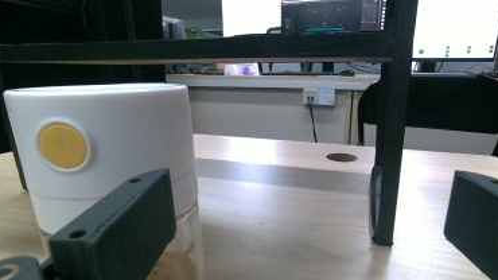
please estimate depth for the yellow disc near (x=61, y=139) 9.7 centimetres
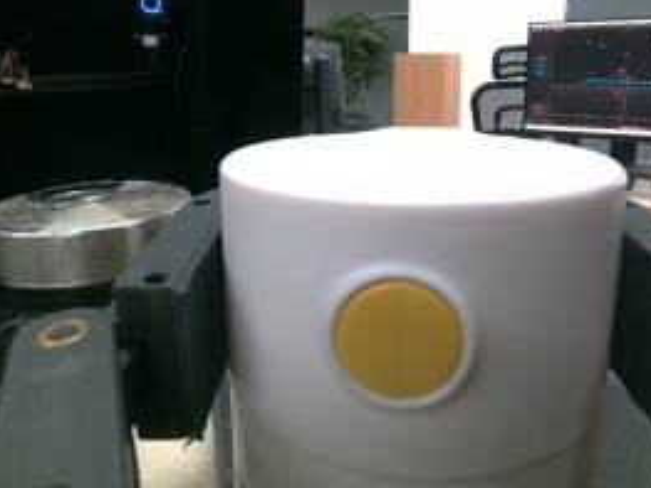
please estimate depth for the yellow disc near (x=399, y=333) 6.2 centimetres
